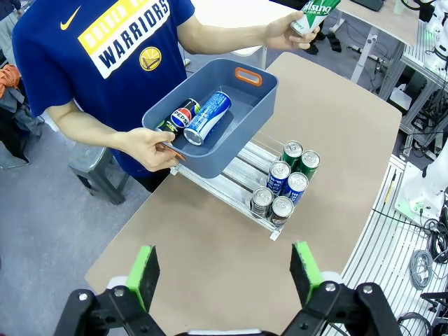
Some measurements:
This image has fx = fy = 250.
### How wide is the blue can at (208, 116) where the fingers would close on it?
Roughly 1.8 inches.

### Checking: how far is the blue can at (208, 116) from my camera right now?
Roughly 21.0 inches.

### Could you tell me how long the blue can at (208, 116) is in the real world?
Roughly 5.4 inches.

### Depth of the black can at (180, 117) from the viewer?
Roughly 21.2 inches.

